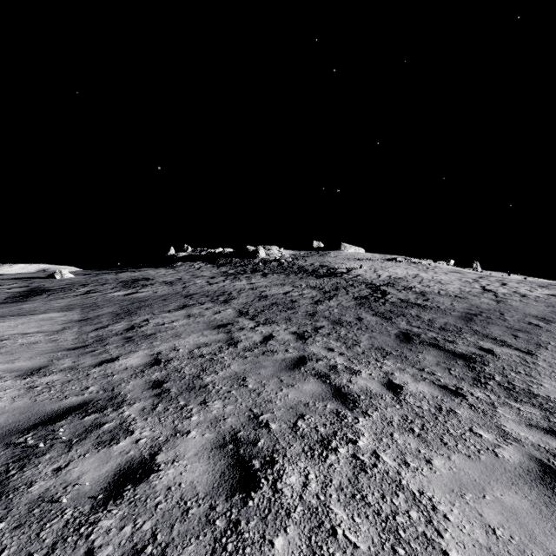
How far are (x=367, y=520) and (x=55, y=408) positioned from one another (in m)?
4.21

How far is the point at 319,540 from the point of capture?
6.48 feet

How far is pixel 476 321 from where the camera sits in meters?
10.1

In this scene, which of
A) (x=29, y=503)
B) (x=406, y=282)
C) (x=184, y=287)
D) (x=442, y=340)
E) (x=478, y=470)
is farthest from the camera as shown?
(x=406, y=282)

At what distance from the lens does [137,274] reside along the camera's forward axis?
31062mm

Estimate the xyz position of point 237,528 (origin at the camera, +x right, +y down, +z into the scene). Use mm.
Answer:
(-298, 1847, 2049)

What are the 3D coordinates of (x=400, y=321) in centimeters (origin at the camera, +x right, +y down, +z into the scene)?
(457, 160, 1034)

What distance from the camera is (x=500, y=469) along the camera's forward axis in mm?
2893

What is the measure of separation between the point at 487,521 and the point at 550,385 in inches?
182

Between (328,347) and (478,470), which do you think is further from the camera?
(328,347)

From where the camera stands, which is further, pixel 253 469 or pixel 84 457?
pixel 84 457

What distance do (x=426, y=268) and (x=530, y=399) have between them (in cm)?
3321

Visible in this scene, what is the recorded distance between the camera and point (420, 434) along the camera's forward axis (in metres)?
3.44

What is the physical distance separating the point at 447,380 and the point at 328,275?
20176mm

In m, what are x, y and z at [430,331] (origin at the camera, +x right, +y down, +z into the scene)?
(4.93, 1.73, 8.98)

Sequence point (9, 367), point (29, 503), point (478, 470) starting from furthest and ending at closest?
point (9, 367) > point (478, 470) > point (29, 503)

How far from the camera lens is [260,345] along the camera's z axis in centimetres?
750

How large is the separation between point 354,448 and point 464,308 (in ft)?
37.7

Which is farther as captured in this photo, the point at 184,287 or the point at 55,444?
the point at 184,287

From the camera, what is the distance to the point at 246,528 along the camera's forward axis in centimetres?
205

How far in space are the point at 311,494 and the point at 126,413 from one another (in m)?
2.72

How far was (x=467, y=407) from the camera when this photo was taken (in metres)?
4.33

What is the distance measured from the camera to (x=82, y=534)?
6.57 feet
